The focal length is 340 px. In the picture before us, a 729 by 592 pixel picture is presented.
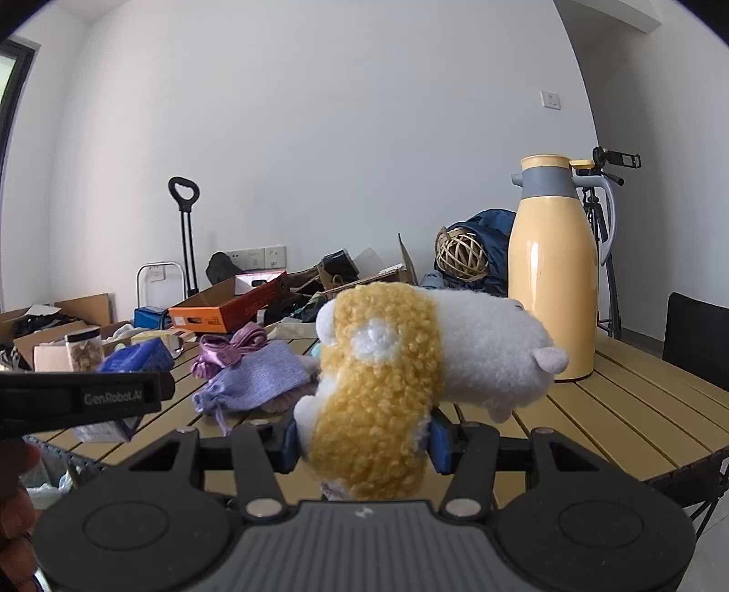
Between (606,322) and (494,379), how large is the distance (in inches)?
48.28

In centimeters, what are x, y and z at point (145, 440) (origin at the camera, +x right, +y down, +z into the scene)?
(-24.1, 12.2, 29.7)

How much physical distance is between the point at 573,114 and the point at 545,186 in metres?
1.28

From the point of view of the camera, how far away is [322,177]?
123.5cm

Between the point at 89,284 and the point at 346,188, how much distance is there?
1462 mm

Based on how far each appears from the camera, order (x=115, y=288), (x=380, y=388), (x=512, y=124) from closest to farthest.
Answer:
1. (x=380, y=388)
2. (x=512, y=124)
3. (x=115, y=288)

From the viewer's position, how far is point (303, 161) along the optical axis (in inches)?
48.34

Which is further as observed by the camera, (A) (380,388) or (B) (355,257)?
(B) (355,257)

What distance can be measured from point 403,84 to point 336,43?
39.2 centimetres

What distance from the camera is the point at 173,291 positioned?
1.34m

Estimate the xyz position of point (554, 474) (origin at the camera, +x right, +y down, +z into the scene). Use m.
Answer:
(0.042, 0.033, 0.062)

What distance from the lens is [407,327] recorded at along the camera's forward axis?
12.1 centimetres

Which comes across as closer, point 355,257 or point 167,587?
point 167,587

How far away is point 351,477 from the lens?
100 mm

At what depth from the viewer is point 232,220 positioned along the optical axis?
4.221 feet

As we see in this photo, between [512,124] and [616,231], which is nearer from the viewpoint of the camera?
[616,231]

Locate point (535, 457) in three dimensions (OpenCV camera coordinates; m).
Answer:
(0.042, 0.032, 0.072)

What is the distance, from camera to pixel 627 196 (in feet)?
5.60

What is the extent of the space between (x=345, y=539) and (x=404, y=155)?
1.36 metres

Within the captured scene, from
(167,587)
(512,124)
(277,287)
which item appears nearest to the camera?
(167,587)

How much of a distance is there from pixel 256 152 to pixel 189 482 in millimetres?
1459

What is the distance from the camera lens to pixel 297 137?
1.21 m

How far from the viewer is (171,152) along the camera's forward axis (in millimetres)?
1243
